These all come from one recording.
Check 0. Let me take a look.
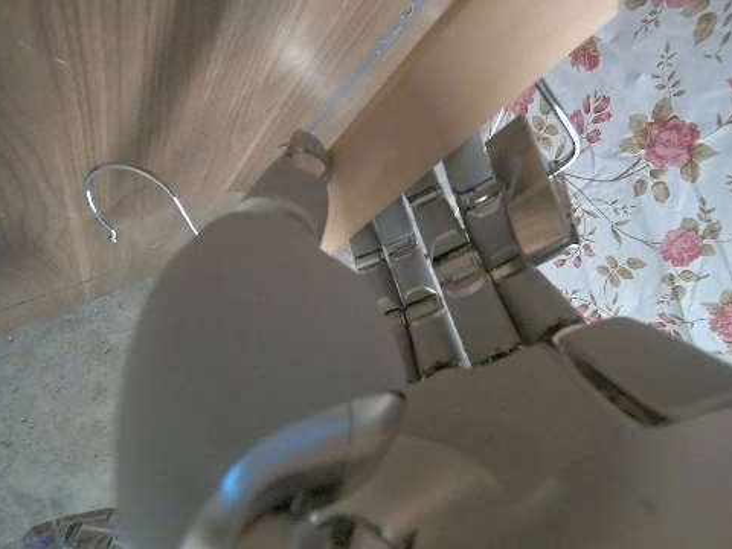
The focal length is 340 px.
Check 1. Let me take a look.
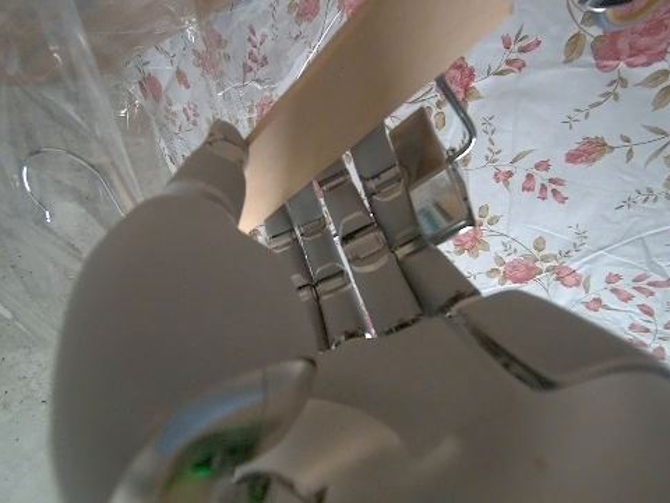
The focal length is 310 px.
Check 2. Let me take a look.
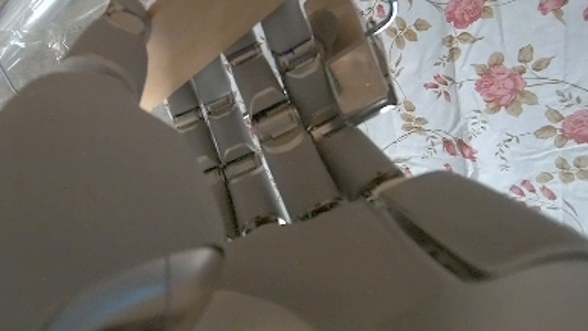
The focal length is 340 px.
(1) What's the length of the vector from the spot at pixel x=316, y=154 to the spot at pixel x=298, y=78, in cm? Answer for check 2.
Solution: Roughly 2.6 cm.
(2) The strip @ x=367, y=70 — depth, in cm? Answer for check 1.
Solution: Roughly 10.5 cm.
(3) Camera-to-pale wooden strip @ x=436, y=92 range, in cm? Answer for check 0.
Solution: Roughly 10.1 cm.
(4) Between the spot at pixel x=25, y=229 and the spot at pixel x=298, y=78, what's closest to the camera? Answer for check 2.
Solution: The spot at pixel x=25, y=229.
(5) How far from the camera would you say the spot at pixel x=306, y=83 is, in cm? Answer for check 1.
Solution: Roughly 10.4 cm.
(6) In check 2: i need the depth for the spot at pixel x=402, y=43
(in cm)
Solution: Roughly 62.3 cm.
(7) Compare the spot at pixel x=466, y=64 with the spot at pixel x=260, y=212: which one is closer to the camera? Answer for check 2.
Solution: The spot at pixel x=260, y=212.
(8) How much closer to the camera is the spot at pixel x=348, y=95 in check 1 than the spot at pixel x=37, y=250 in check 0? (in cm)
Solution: 30.9 cm.
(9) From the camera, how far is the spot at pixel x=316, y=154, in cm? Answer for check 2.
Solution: Roughly 11.6 cm.
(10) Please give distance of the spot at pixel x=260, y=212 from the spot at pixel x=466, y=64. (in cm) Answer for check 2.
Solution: Roughly 55.9 cm.
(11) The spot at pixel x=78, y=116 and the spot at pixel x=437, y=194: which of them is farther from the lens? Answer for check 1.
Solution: The spot at pixel x=78, y=116.
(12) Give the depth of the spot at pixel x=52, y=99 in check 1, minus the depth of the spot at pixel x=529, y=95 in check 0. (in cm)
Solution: 27.7 cm.
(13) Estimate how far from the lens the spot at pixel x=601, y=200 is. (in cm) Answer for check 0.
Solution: Roughly 48.1 cm.
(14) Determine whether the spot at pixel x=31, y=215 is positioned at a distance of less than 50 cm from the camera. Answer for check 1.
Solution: No.
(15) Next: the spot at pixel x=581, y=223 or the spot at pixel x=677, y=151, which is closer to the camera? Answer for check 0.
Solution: The spot at pixel x=677, y=151.
